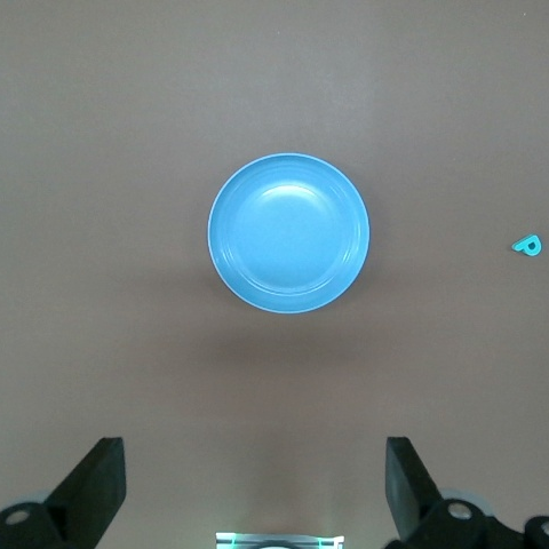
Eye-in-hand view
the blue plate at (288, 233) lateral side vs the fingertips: Right.
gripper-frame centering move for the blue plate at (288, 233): Right by 0.6 inches, up by 3.3 inches.
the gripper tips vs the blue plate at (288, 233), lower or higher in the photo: Lower.
